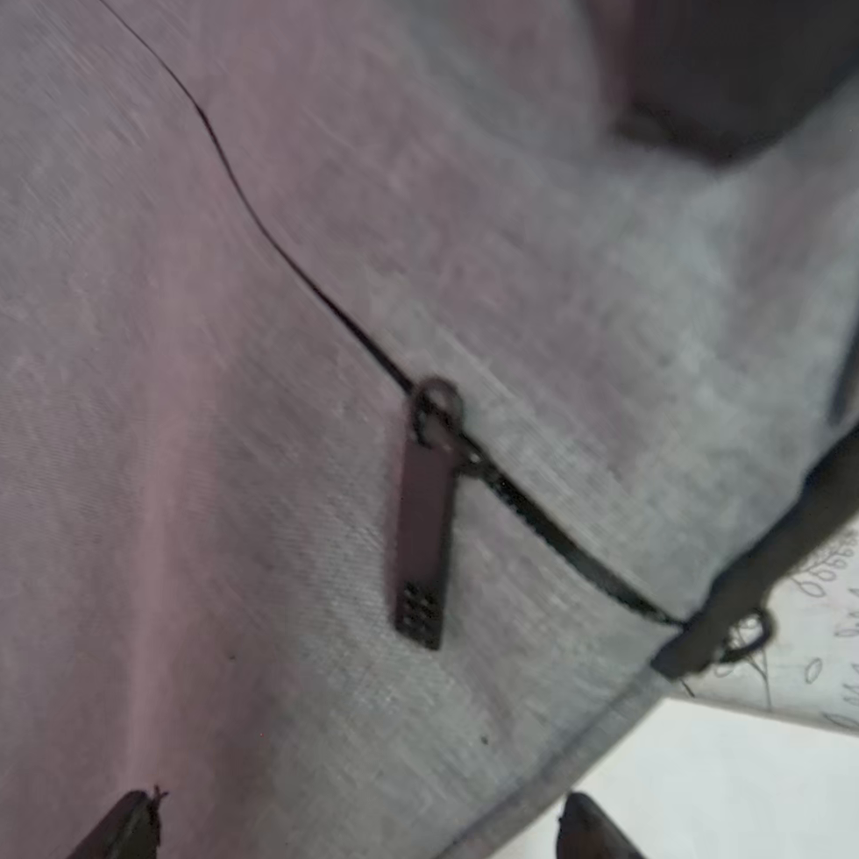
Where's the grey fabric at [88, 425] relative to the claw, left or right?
Left.
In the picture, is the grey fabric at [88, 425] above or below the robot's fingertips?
Above.
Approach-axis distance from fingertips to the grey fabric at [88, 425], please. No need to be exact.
Approximately 0.09 meters.
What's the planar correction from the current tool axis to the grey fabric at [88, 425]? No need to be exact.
Left: 0.08 meters, then up: 0.02 meters.
